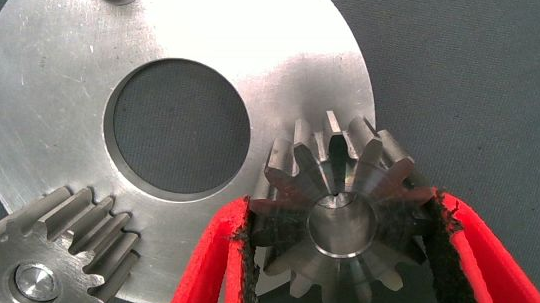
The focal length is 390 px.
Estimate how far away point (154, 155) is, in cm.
14.3
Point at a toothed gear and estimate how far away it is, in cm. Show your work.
Location: (340, 213)
Opposite edges: (320, 286), (370, 125)
Size in the image = √((370 − 320)² + (286 − 125)²) = 169 px
Real size ≈ 3.9 cm
Distance = focal length × real size / size in the image = 390 × 3.9 / 169 = 9.0 cm
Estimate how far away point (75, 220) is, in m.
0.124
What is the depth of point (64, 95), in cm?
13.2
